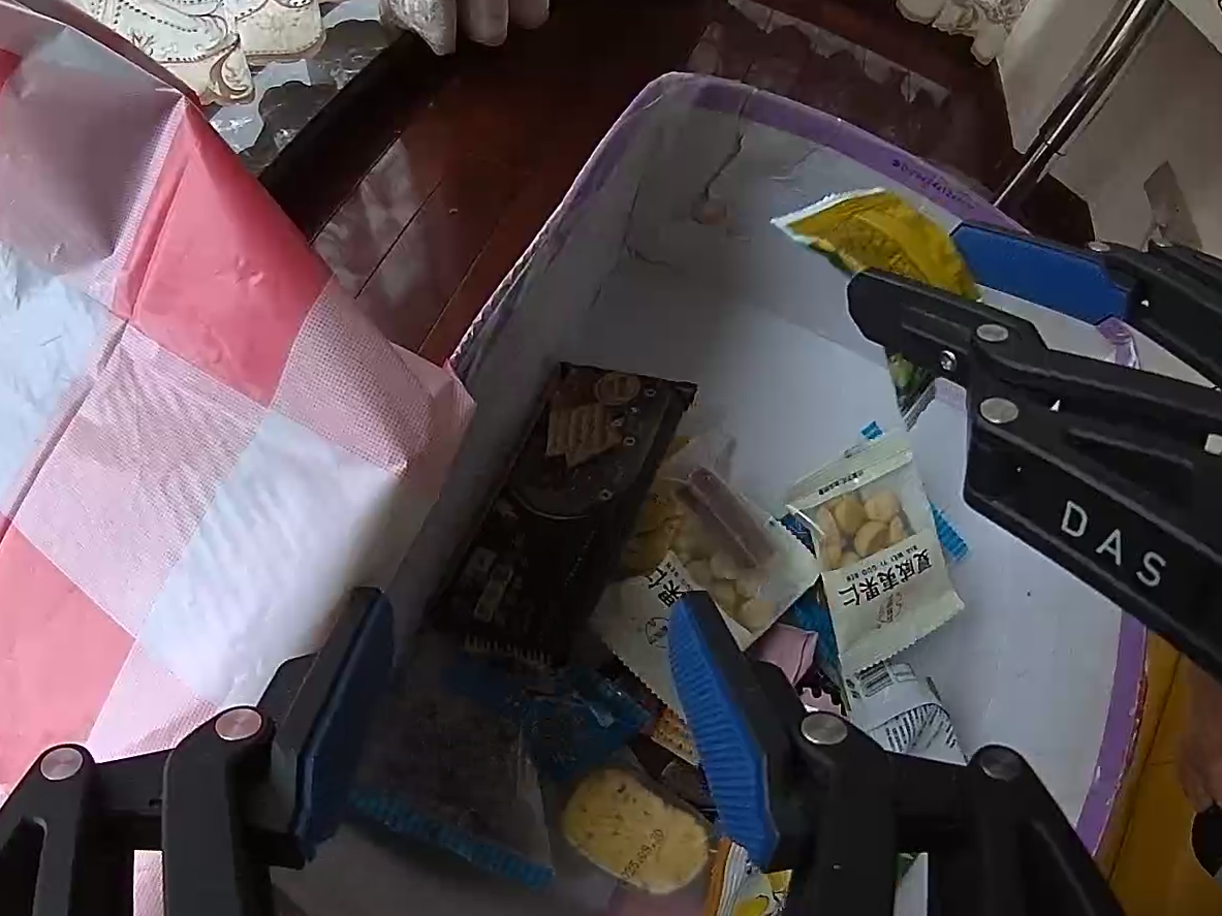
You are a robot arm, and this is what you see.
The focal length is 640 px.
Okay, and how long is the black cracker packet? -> 0.124 m
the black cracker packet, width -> 0.054 m
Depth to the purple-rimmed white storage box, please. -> 0.222 m
